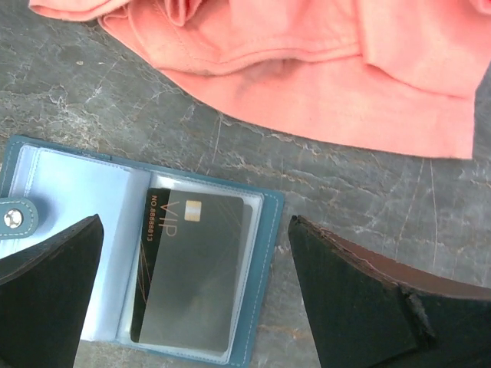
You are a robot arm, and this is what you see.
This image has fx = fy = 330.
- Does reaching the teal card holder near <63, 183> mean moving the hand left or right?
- It's left for the teal card holder near <63, 183>.
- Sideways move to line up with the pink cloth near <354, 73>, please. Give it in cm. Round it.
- 9 cm right, roughly.
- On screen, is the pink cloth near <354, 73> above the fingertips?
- Yes.
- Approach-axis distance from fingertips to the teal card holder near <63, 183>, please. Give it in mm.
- Something like 32 mm.
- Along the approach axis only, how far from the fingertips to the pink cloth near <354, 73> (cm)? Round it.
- Still 9 cm.
